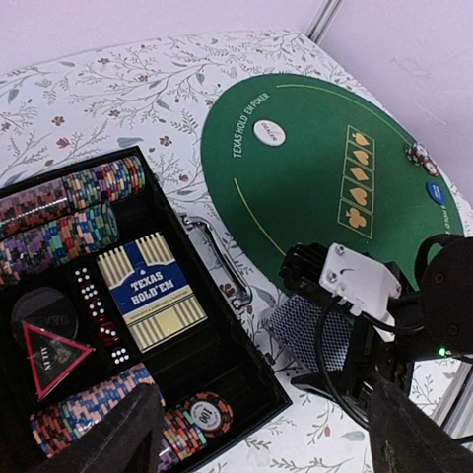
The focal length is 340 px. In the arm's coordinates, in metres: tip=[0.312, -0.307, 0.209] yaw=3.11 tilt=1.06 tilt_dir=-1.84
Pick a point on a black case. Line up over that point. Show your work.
Black case: at (212, 357)
Going straight down, the gripper lands at: (183, 411)
Gap right in the picture ~ 0.027 m
Gap up in the picture ~ 0.051 m
Picture right, in the arm's axes = (cos(yaw), sin(yaw)) = (cos(3.11), sin(3.11)) = (-1.000, 0.032)
Picture up, in the arm's axes = (-sin(yaw), cos(yaw)) = (-0.032, -1.000)
Move = gap right * picture right + gap up * picture up = 0.027 * (-1.000, 0.032) + 0.051 * (-0.032, -1.000) = (-0.029, -0.050) m
Goal = tip + move = (0.312, -0.307) + (-0.029, -0.050) = (0.283, -0.357) m
Length of the move = sqrt((-0.029)**2 + (-0.050)**2) = 0.058 m
Lined up to begin with (within 0.02 m)? 0.058 >= 0.02, so no
